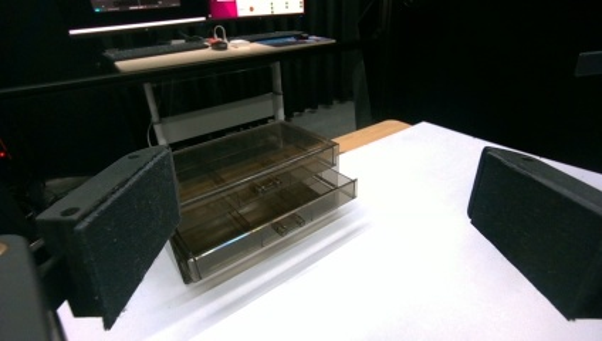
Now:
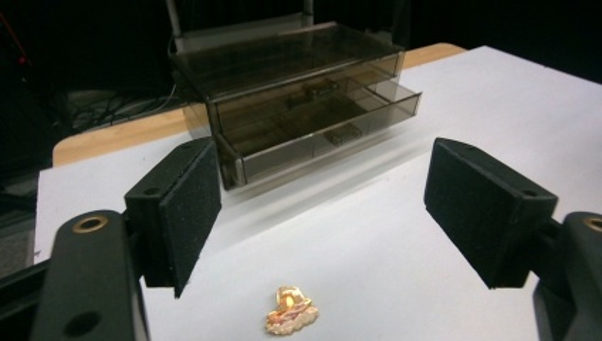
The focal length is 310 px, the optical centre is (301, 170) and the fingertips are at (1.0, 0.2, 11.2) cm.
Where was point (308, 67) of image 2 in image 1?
[258, 165]
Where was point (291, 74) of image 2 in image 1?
[240, 175]
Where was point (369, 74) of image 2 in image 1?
[316, 163]
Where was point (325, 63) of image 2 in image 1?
[271, 161]
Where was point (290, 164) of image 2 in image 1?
[242, 255]
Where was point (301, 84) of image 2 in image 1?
[248, 184]
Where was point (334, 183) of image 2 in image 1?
[286, 268]
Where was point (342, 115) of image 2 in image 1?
[291, 204]
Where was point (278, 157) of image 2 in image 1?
[230, 250]
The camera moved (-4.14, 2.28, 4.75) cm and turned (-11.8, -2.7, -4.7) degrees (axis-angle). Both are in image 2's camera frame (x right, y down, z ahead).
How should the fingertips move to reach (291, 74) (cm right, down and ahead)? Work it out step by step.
In image 1: (240, 175)
Lens distortion: small
Without the rotation = (240, 175) rotated by (11.8, 2.7, 4.7) degrees = (256, 106)
Shift in x = 256 - 291 = -35 px
Pixels from centre = 256 - 301 = -45 px
Depth = (focal length × move right - pixels from centre × move ahead) / shift = (310 × (-4.14) - (-45) × 4.75) / (-35) = (-1283.4 - (-213.75)) / (-35) = -1069.65 / (-35) = 30.6 cm
Right of the camera ≈ -0.9 cm
Down from the camera ≈ -9.6 cm
Offset = (right, down, depth) - fingertips = (-0.9, -9.6, 30.6) - (1.0, 0.2, 11.2) = (-1.9, -9.8, 19.4) cm
Would the fingertips close on that exact spot? no
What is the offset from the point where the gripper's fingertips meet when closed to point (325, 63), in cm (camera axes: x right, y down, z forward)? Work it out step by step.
In image 1: (271, 161)
Lens distortion: small
Without the rotation = (271, 161) rotated by (11.8, 2.7, 4.7) degrees = (289, 94)
Shift in x = 289 - 325 = -36 px
Pixels from centre = 289 - 301 = -12 px
Depth = (focal length × move right - pixels from centre × move ahead) / shift = (310 × (-4.14) - (-12) × 4.75) / (-36) = (-1283.4 - (-57)) / (-36) = -1226.4 / (-36) = 34.1 cm
Right of the camera = (x - centre x) × depth / focal length = (325 - 301) × 34.1 / 310 = 2.6 cm
Down from the camera = (y - centre y) × depth / focal length = (63 - 170) × 34.1 / 310 = -11.8 cm
Offset = (right, down, depth) - fingertips = (2.6, -11.8, 34.1) - (1.0, 0.2, 11.2) = (1.6, -12.0, 22.9) cm
Would the fingertips close on that exact spot? no
